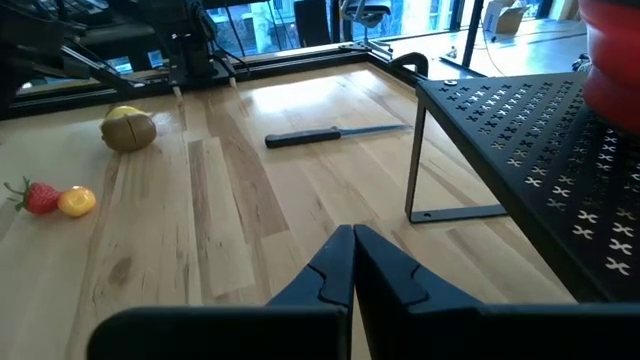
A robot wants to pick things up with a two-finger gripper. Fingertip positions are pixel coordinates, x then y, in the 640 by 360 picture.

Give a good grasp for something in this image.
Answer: [[63, 221], [97, 195]]

